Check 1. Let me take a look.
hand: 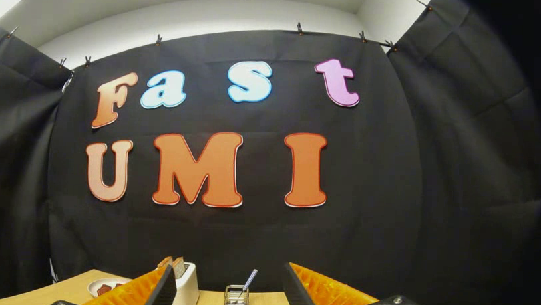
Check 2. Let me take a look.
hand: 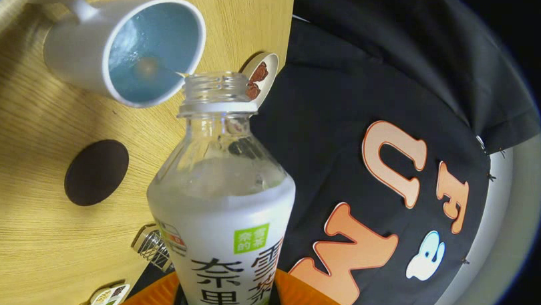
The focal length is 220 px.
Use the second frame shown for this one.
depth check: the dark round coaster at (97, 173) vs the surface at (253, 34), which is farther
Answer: It would be the surface at (253, 34).
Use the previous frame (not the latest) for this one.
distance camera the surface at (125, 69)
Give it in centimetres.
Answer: Its depth is about 86.9 centimeters.
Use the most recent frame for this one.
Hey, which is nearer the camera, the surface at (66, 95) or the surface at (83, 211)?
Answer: The surface at (66, 95) is closer.
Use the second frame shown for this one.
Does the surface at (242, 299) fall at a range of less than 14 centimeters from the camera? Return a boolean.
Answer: true
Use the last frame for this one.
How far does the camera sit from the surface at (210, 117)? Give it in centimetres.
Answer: The depth is 7.5 centimeters.
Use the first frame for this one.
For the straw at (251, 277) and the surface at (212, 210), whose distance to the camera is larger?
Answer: The surface at (212, 210) is further away.
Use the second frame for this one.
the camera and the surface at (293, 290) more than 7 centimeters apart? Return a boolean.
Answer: true
